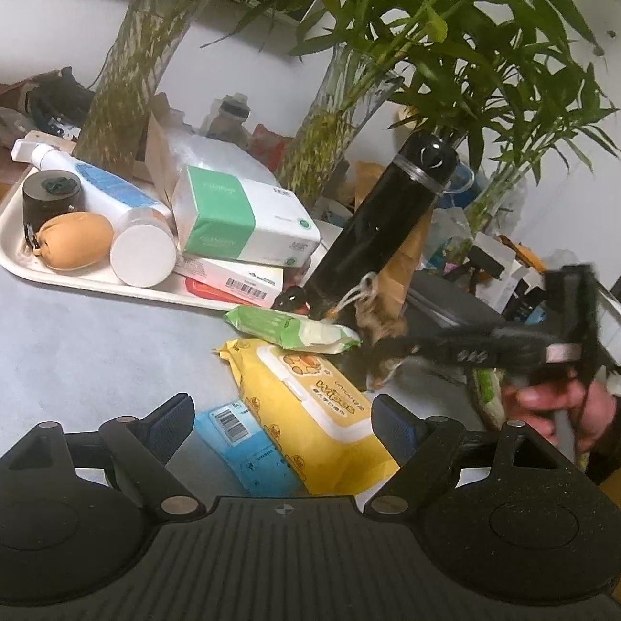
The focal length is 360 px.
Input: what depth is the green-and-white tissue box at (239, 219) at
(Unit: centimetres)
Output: 29.7 centimetres.
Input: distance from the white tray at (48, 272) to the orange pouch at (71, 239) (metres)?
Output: 0.033 metres.
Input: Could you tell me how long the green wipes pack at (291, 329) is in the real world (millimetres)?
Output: 114 millimetres.
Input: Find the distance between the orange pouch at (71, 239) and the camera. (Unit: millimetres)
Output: 234 millimetres.
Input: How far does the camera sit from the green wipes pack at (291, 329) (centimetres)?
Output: 24.2 centimetres.
